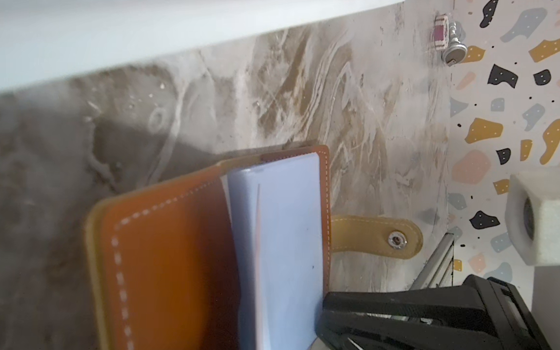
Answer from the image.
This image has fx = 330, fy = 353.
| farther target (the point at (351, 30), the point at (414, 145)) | the point at (414, 145) |
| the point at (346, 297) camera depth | 18.0 centimeters |
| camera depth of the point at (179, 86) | 11.0 centimeters |
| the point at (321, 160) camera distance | 17.7 centimeters |
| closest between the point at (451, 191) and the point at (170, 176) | the point at (170, 176) |
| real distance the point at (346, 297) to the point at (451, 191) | 54.4 centimeters |
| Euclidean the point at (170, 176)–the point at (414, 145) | 32.3 centimeters |
